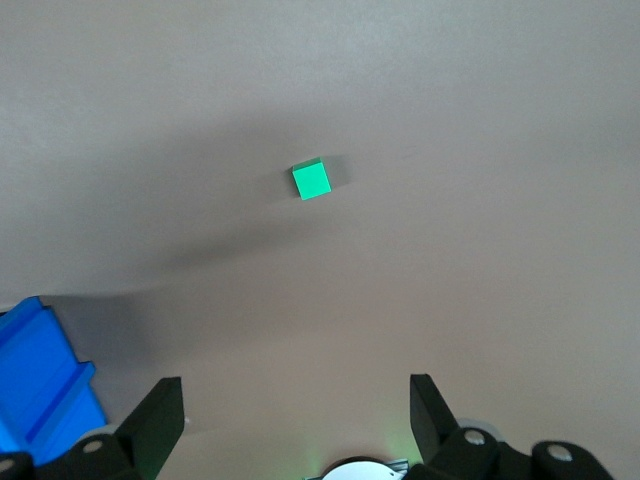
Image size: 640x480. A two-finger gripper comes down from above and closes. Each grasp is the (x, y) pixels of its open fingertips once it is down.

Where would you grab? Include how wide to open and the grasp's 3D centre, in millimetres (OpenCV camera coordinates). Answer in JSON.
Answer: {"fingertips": [[288, 183], [334, 169]], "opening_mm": 56, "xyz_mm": [-13, -76, 451]}

